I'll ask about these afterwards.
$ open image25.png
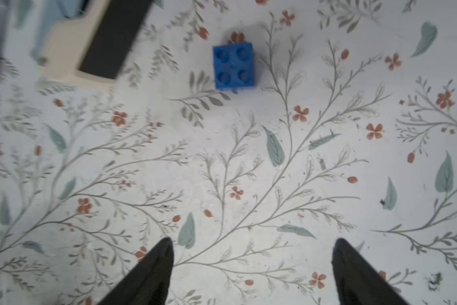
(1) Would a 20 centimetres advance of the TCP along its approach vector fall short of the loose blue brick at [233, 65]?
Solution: No
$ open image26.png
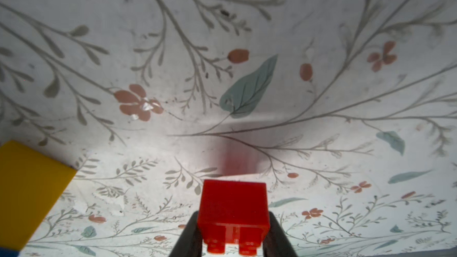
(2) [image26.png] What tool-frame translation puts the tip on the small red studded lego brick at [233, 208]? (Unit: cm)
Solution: About 0.1 centimetres to the left, 1.6 centimetres up and 0.5 centimetres back.
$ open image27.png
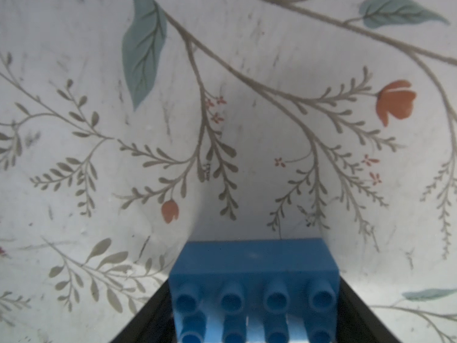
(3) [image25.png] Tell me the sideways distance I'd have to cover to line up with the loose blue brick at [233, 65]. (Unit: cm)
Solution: Should be 1.8 centimetres to the left.
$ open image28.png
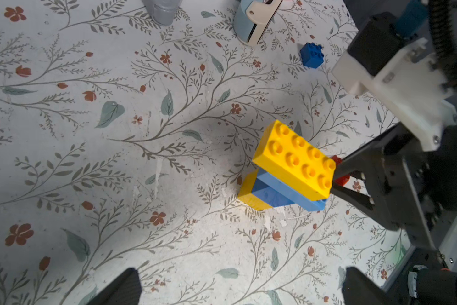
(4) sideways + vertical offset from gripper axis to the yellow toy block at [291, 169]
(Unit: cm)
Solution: Shift 3.9 centimetres to the right and 0.9 centimetres up.
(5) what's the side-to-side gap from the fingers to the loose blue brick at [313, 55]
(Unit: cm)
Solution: Should be 12.7 centimetres to the right.
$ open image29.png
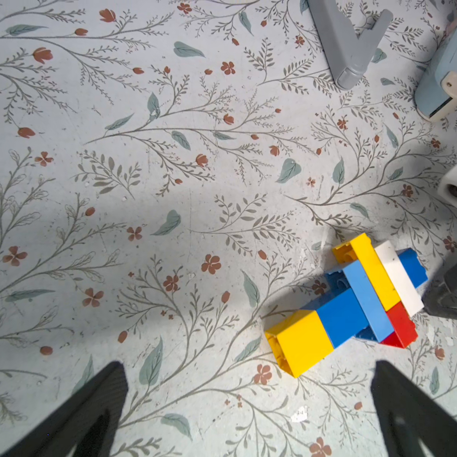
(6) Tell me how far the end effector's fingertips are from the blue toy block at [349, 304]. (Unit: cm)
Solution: Something like 13.9 centimetres.
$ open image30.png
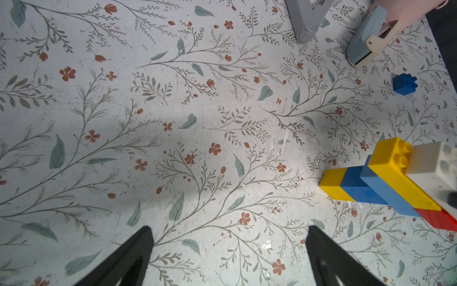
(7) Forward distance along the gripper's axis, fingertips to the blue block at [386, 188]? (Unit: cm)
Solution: 6.7 centimetres along the approach axis.
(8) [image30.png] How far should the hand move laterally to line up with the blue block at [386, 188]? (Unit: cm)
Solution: Probably 16.5 centimetres to the right.
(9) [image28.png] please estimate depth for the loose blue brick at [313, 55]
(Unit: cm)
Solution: The camera is 36.6 centimetres from the loose blue brick at [313, 55].
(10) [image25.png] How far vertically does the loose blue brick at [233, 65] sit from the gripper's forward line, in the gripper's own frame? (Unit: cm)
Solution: Jog 5.5 centimetres up.
